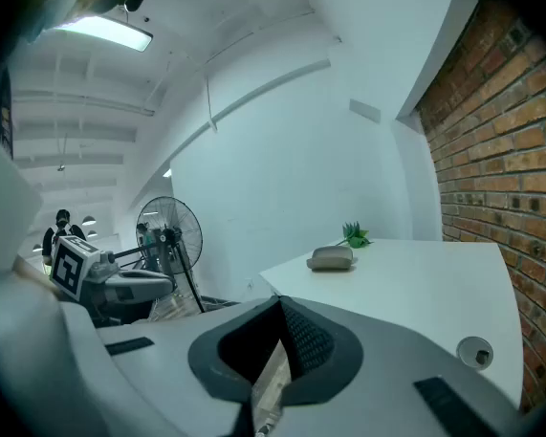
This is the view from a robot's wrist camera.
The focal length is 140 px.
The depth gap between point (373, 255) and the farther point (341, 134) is 0.387 m.
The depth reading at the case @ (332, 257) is 0.474 m.
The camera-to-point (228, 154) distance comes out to 1.354 m.
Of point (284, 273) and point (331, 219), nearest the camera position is point (284, 273).
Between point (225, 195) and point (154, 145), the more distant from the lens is point (154, 145).
